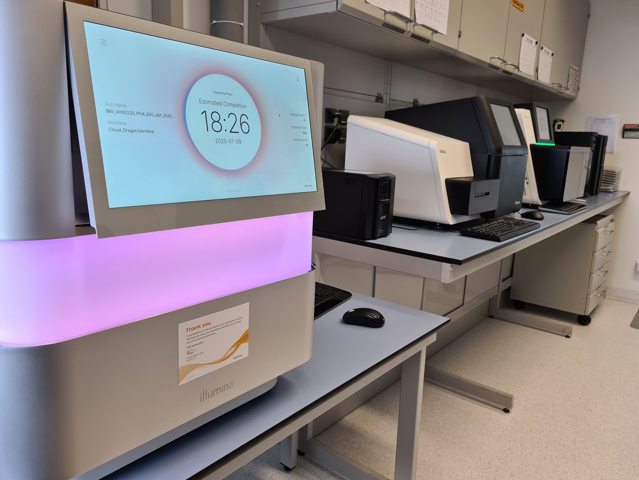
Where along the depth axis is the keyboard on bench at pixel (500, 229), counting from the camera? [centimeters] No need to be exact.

Somewhere near 267 cm.

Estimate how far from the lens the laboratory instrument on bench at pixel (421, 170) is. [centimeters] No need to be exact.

261 cm, roughly.

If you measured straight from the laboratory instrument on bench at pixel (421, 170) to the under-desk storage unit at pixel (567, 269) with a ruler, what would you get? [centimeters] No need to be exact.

It comes to 225 cm.

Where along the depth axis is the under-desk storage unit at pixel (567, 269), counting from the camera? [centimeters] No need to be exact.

I'd say 437 cm.

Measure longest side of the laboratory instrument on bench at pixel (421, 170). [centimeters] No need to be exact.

My estimate is 71 cm.

